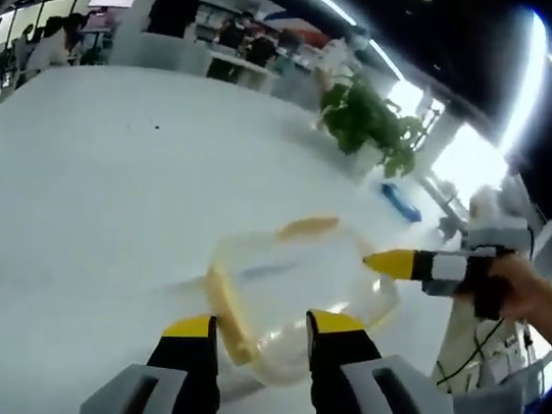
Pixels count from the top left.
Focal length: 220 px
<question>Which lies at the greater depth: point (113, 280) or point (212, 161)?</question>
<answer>point (212, 161)</answer>
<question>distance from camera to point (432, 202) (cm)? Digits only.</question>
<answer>126.3</answer>
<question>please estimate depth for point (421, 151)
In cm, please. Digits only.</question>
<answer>348.9</answer>
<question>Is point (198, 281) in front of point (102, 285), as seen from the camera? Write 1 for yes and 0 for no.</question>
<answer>0</answer>
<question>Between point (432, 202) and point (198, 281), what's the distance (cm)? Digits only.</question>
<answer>161.5</answer>
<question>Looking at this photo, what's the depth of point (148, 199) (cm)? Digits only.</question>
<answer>21.8</answer>
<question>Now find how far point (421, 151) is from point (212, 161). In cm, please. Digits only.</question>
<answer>447.6</answer>
